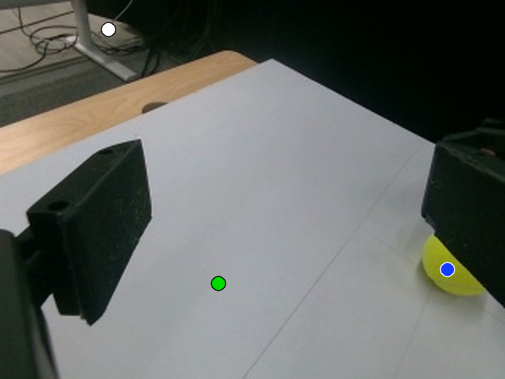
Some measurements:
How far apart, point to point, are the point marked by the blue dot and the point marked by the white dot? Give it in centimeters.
~228.5cm
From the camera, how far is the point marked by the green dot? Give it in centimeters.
~29.8cm
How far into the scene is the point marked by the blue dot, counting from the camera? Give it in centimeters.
~29.8cm
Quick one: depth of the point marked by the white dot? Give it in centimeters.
~206.0cm
